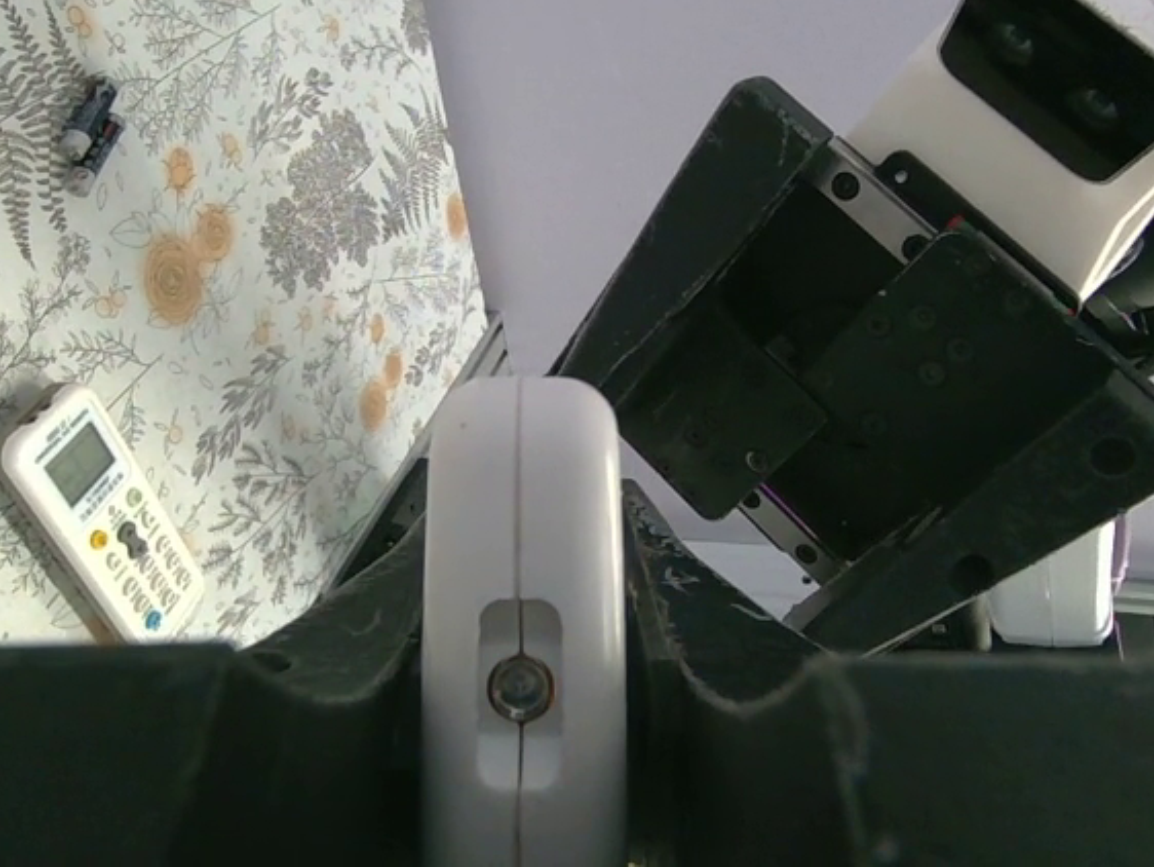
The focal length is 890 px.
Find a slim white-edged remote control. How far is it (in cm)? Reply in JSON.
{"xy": [70, 471], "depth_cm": 35.3}
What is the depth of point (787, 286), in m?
0.199
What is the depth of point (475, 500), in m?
0.072
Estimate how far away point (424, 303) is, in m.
0.723
